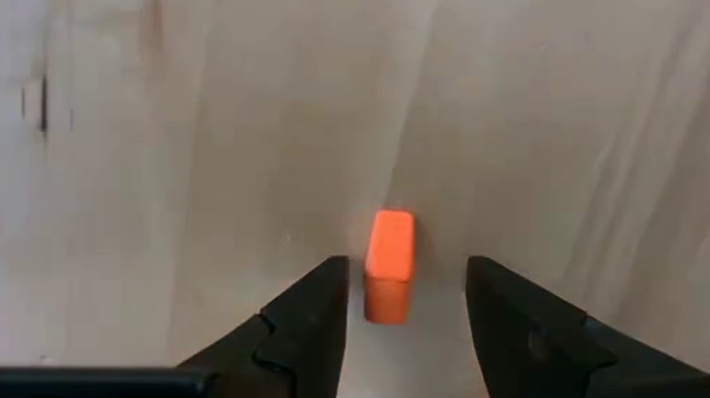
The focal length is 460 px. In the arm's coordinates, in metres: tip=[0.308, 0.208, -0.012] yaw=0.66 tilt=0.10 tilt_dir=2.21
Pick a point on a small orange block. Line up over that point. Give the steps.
Small orange block: at (389, 265)
Spot straight below the gripper: (415, 279)
Offset right in the image ~ -0.007 m
Offset up in the image ~ 0.007 m
Image right, in the arm's axes = (cos(yaw), sin(yaw)) = (cos(0.66), sin(0.66)) = (0.790, 0.613)
Image up, in the arm's axes = (-sin(yaw), cos(yaw)) = (-0.613, 0.790)
Move = offset right * image right + offset up * image up = -0.007 * (0.790, 0.613) + 0.007 * (-0.613, 0.790) = (-0.010, 0.001) m
Goal = tip + move = (0.308, 0.208) + (-0.010, 0.001) = (0.298, 0.209) m
Distance to move = sqrt((-0.010)**2 + 0.001**2) = 0.010 m
Lined up before the move (within 0.02 m)? 0.010 < 0.02, so yes
